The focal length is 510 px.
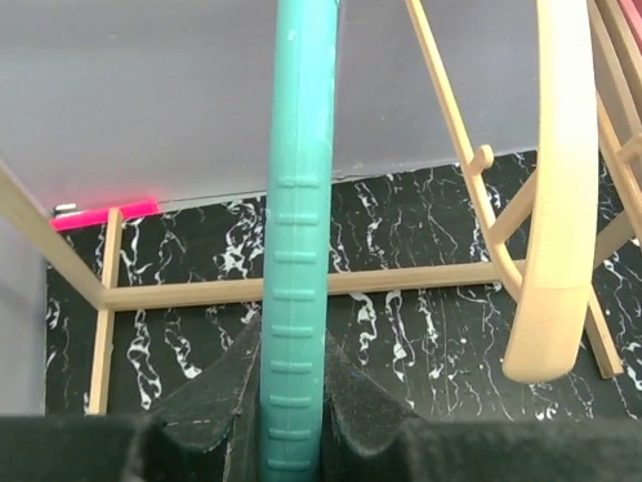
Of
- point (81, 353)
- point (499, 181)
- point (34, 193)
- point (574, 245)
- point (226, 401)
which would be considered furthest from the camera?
point (499, 181)

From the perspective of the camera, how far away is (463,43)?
58.7 centimetres

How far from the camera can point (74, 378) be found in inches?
22.65

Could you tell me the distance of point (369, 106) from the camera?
0.64 metres

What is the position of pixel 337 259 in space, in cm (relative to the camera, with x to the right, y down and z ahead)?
(2.1, 2.5, 66.4)

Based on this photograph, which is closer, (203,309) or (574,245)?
(574,245)

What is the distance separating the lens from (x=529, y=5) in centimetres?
56.2

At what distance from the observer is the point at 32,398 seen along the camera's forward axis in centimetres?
55.4

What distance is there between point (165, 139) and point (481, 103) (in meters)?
0.41

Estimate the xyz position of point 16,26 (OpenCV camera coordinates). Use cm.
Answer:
(-28.1, -19.8, 45.6)

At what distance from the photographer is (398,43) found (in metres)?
0.57

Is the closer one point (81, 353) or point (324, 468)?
point (324, 468)

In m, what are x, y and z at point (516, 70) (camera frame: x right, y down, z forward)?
(0.239, -0.209, 0.638)

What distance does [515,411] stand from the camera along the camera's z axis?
578mm

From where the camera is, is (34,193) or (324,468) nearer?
(324,468)

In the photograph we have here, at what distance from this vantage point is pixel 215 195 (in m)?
0.70

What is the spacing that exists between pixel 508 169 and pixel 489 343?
0.27 meters

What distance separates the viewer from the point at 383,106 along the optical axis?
64.4cm

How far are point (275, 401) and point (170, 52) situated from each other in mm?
503

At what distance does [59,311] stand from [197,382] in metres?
0.61

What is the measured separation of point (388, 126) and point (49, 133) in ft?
1.37

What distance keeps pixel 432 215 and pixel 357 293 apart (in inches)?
6.21

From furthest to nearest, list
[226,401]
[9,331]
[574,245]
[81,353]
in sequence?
1. [81,353]
2. [9,331]
3. [574,245]
4. [226,401]
